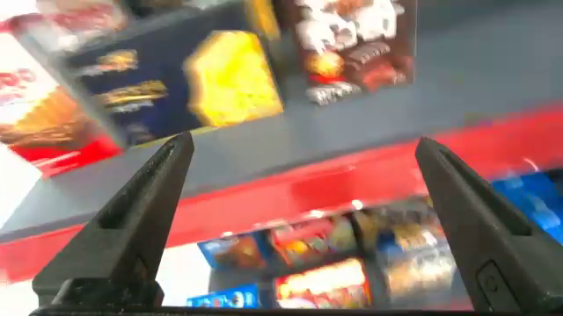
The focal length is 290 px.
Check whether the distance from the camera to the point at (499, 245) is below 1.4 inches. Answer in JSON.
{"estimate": false}

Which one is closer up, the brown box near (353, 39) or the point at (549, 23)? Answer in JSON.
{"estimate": "brown box near (353, 39)"}

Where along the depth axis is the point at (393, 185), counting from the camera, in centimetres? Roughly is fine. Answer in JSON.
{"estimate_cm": 22}

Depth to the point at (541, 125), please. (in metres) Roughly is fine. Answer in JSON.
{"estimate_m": 0.20}

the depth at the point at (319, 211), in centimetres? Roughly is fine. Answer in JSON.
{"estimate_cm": 23}

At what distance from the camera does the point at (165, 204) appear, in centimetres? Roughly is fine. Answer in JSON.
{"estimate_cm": 10}

